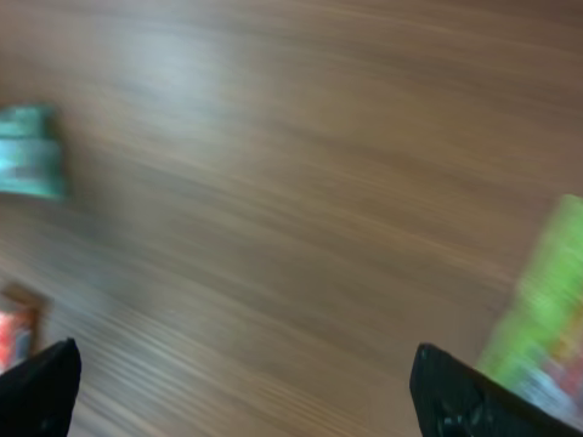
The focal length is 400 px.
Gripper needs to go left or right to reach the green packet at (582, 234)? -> right
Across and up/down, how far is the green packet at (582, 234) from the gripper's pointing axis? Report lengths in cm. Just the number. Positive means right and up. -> (18.9, -2.9)
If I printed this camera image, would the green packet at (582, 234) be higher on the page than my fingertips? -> yes
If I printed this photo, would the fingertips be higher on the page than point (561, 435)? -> yes
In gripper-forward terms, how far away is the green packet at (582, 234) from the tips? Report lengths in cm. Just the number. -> 12.5
